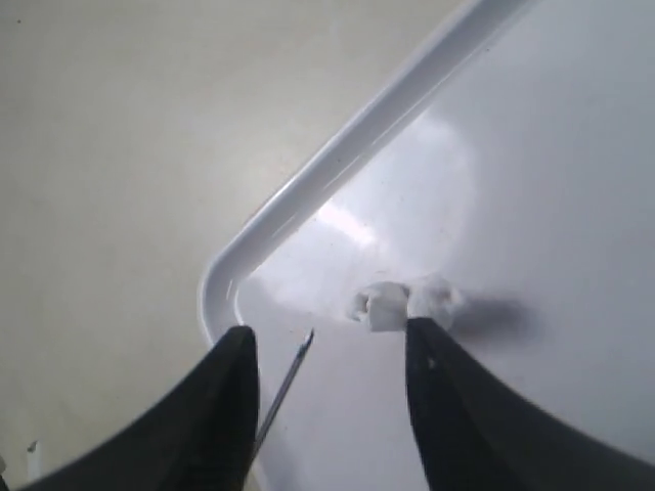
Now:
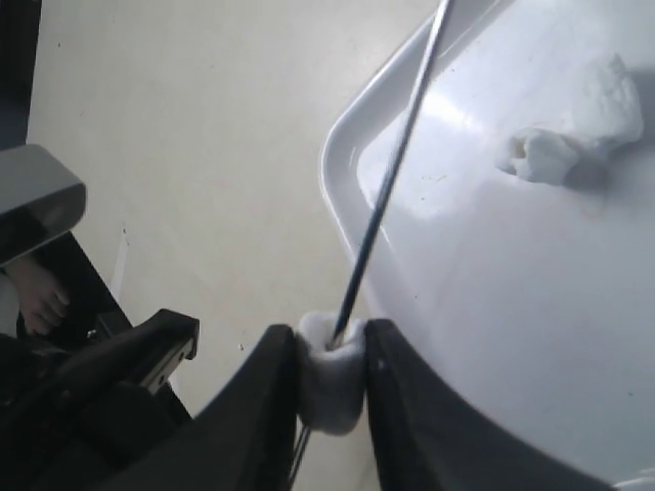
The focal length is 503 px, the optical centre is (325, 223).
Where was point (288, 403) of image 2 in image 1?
on the gripper
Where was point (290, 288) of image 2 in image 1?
hidden
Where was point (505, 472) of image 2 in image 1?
on the gripper
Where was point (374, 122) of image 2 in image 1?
[250, 258]
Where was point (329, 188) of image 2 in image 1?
[206, 319]
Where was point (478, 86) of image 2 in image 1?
[336, 237]
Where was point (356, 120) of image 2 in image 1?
[234, 256]
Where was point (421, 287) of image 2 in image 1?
[289, 420]
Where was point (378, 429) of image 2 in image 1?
on the gripper
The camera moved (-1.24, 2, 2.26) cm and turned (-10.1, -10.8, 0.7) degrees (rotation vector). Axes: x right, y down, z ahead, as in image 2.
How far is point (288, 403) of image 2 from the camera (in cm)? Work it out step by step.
In image 1: it moves with the camera, so can't triangulate
Estimated depth ≈ 9.8 cm
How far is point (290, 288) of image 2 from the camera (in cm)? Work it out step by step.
In image 1: hidden, so can't triangulate
Estimated depth ≈ 29.1 cm
